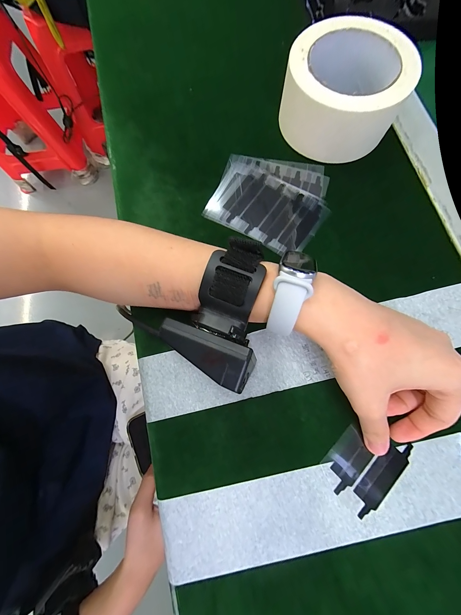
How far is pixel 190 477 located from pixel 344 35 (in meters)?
0.41

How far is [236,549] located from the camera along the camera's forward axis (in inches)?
6.45

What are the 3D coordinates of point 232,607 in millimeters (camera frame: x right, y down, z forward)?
(1, 204, 158)

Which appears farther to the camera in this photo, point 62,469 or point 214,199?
point 62,469

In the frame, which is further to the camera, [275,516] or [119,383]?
[119,383]

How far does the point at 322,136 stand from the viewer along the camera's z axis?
21.6cm

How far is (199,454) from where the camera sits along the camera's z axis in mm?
183

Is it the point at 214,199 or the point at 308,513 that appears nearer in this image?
the point at 308,513

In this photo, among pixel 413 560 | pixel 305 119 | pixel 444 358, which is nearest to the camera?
pixel 444 358

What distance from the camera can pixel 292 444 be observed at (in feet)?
0.59

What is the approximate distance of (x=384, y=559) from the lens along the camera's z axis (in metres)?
0.16

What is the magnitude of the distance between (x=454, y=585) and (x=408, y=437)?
0.10 metres

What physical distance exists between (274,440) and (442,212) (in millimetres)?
264

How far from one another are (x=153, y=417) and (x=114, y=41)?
450mm

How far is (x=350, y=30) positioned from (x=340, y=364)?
1.004ft

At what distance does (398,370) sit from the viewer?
13.7cm

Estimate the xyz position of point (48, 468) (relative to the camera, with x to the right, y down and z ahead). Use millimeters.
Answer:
(-226, 199, 288)

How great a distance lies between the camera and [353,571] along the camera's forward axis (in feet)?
0.53

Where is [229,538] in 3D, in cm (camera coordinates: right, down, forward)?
(-0.1, 16.3, 16.4)

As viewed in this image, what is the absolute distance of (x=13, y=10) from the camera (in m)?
0.72

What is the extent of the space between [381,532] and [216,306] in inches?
7.76

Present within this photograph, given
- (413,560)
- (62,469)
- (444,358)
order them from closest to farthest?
1. (444,358)
2. (413,560)
3. (62,469)

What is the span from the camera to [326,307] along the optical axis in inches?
5.25
